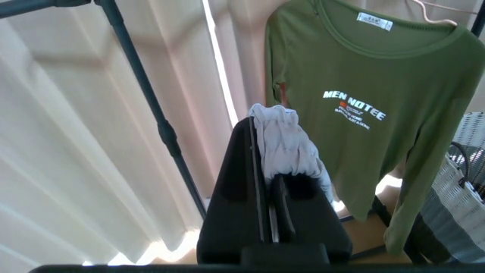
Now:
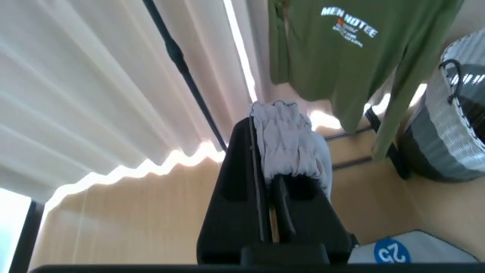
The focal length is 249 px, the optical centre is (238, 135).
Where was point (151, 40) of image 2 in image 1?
[141, 121]
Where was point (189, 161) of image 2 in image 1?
[171, 254]
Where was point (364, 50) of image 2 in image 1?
[371, 132]
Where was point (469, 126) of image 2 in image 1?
out of view
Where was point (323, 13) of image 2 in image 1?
[325, 96]
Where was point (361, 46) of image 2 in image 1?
[368, 128]
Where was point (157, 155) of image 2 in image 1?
[133, 248]
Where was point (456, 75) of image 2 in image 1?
[460, 158]
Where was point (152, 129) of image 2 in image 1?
[131, 217]
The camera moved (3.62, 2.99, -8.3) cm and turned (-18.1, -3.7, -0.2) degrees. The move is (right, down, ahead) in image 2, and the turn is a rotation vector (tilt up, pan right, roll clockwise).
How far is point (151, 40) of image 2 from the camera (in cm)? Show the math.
Match in image 1: (141, 121)
Lens distortion: small
Corrected for the turn = (141, 121) rotated by (18.1, 3.7, 0.2) degrees = (153, 39)
Parallax in x = 153 - 151 = 2 px, too small to triangulate
Depth by eye ≈ 79.6 cm
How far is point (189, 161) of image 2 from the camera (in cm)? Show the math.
Match in image 1: (171, 254)
Lens distortion: small
Corrected for the turn = (171, 254) rotated by (18.1, 3.7, 0.2) degrees = (193, 166)
Parallax in y = 166 - 161 = 5 px, too small to triangulate
Depth by eye ≈ 143.8 cm
